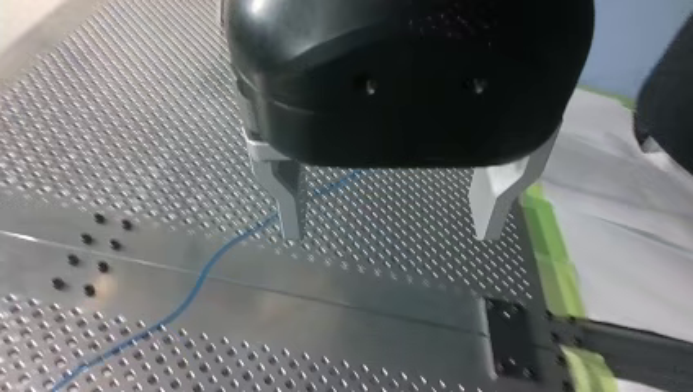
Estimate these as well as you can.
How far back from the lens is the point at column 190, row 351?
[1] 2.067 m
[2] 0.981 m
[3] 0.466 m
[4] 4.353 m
[3]
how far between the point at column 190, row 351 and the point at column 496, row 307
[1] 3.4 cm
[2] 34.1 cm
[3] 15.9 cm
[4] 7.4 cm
[2]
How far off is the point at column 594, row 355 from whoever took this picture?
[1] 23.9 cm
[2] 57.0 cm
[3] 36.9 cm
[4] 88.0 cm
[2]
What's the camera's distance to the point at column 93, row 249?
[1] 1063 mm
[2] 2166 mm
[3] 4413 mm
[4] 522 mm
[4]
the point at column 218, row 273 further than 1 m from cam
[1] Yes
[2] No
[2]
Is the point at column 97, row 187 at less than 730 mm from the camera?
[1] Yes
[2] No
[1]
